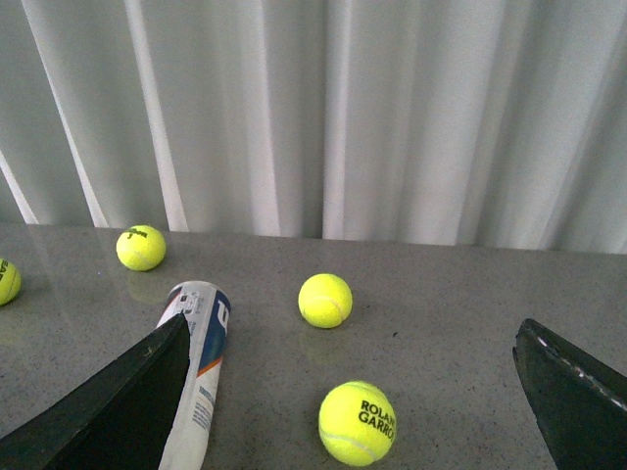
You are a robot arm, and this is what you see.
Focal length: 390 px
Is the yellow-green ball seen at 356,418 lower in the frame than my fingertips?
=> Yes.
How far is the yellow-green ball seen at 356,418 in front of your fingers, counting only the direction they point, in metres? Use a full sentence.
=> The approach depth from the fingertips to the yellow-green ball seen at 356,418 is about 0.127 metres.
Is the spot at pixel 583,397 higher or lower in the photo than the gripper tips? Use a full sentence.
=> The spot at pixel 583,397 is lower in the photo.
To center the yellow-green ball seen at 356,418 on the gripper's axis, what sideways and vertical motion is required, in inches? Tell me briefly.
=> Go 1.0 inches to the right and 8.5 inches down.
